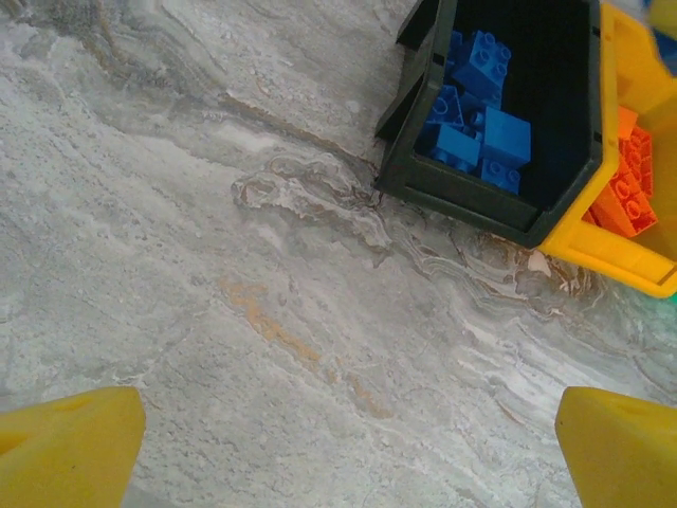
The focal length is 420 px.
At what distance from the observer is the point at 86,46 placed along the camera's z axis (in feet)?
0.785

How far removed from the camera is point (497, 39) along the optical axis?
0.321 m

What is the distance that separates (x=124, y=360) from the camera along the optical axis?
203 millimetres

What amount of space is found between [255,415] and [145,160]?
6.02 inches

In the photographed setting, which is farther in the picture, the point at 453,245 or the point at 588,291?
the point at 588,291

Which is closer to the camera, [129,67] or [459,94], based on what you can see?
[129,67]

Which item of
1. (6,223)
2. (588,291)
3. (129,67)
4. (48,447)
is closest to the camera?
(48,447)

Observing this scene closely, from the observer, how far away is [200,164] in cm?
24.3

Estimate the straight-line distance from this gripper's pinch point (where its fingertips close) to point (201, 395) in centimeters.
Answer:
14.3

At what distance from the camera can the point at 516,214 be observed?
0.259 m

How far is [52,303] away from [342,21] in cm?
26.8

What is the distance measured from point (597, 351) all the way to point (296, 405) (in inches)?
9.01

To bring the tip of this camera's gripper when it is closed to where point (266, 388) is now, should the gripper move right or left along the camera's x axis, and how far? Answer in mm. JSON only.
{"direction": "left", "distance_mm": 43}

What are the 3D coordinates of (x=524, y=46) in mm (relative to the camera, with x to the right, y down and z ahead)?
(141, -163, 322)

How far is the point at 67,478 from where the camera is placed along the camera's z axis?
70 millimetres

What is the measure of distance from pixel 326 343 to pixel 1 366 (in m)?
0.154

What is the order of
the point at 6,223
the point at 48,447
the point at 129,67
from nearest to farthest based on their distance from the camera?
the point at 48,447 < the point at 6,223 < the point at 129,67

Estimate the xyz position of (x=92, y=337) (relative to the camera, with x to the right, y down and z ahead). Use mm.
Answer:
(-122, 40, 201)

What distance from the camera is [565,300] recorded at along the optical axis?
30.9 cm

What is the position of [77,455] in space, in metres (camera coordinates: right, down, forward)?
(-0.047, 0.036, 0.073)

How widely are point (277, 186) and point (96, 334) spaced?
0.126 meters

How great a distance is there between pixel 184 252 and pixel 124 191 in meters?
0.047

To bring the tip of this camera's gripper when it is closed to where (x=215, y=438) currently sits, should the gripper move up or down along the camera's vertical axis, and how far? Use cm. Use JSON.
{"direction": "down", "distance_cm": 5.7}

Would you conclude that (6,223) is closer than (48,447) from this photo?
No

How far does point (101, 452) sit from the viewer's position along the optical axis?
8.0 cm

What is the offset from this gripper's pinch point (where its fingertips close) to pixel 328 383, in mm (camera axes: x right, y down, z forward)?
(-10, 37, 140)

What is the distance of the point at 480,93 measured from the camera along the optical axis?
0.295 m
